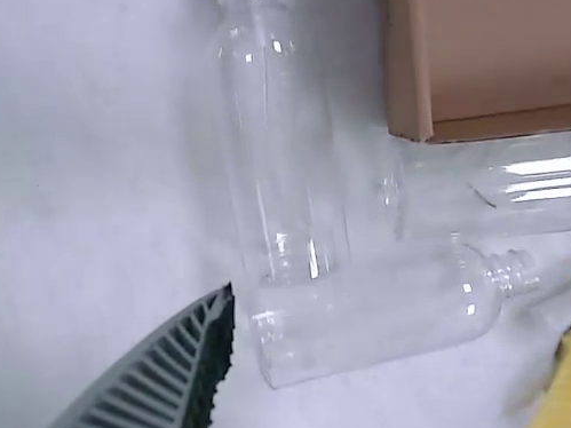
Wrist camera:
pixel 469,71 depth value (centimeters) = 20.7
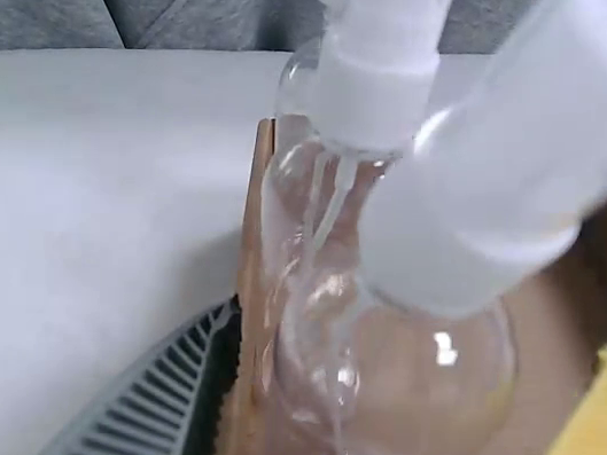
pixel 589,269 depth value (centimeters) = 23.6
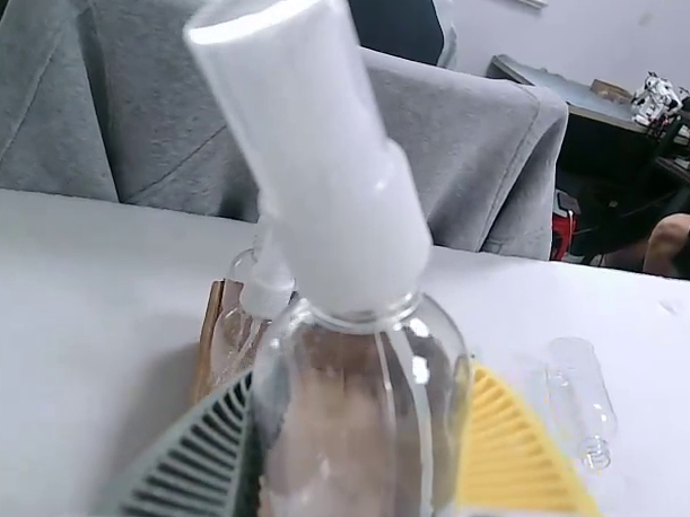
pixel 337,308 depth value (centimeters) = 8.9
